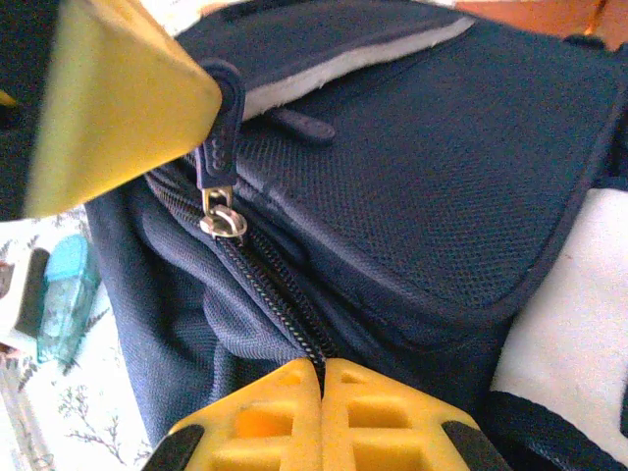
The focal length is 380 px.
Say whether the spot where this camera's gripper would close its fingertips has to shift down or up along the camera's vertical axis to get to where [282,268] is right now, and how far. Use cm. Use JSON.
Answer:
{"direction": "up", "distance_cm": 2.7}

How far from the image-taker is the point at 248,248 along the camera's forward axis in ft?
0.352

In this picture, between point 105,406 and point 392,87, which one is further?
point 105,406

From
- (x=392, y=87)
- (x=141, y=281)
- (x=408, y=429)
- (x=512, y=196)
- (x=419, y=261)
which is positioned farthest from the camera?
(x=392, y=87)

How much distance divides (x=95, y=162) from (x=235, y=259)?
4.9 centimetres

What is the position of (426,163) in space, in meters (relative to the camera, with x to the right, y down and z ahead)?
(0.040, -0.026, 0.139)

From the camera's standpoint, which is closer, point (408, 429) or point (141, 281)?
point (408, 429)

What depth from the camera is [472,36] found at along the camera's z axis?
23.1 centimetres

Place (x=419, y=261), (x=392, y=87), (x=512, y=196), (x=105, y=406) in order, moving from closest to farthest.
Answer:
1. (x=419, y=261)
2. (x=512, y=196)
3. (x=392, y=87)
4. (x=105, y=406)

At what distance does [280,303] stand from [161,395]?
6.9 cm

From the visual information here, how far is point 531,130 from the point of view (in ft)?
0.535

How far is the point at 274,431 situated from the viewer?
73 millimetres

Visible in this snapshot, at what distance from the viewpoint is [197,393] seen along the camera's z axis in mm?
132

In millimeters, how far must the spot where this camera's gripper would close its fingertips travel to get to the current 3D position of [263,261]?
35

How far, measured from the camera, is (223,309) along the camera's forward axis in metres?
0.119

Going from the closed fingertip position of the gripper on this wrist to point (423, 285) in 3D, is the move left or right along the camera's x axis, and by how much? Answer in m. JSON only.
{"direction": "right", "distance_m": 0.026}

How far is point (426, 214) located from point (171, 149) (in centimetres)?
7.7

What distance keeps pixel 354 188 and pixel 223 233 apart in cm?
4.4

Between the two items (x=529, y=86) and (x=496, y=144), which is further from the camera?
(x=529, y=86)

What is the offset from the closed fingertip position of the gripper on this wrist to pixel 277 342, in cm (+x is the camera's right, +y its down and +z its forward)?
(-1.2, -0.7, 1.0)

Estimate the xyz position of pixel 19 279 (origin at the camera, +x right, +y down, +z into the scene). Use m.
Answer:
(-0.177, 0.026, 0.225)

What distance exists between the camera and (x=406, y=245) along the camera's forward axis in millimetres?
108

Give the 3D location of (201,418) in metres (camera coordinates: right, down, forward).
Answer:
(-0.020, 0.032, 0.066)

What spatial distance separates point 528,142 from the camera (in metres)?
0.157

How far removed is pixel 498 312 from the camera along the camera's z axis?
0.099 meters

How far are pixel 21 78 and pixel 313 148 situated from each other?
93 millimetres

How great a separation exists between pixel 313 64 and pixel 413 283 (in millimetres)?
104
